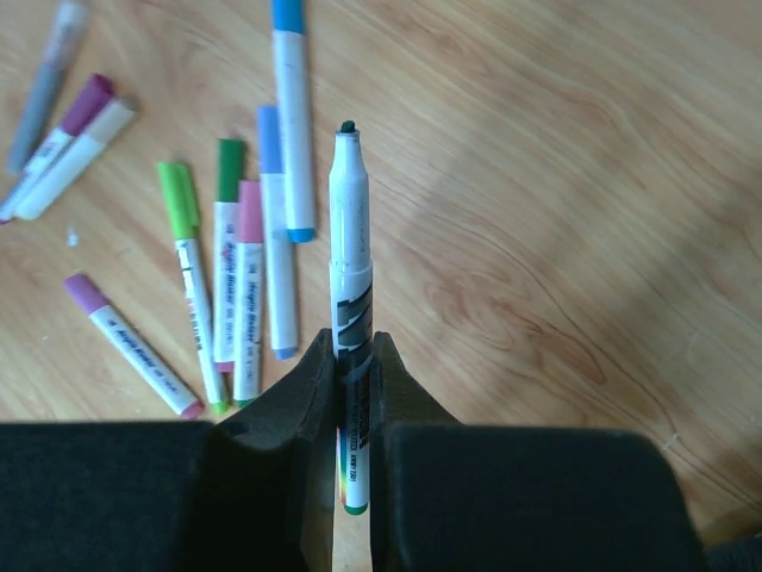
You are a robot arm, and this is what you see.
**Question:** Quick one: is the green cap at 175,179 under 3.4 centimeters wide? Write 1 for yes and 0 for no.
**Answer:** 1

**Question:** The green cap at 175,179 — real length (centimeters)?
**Answer:** 3.9 centimeters

**Question:** Depth reading at the small blue pen cap at 268,134 (centimeters)?
**Answer:** 21.4 centimeters

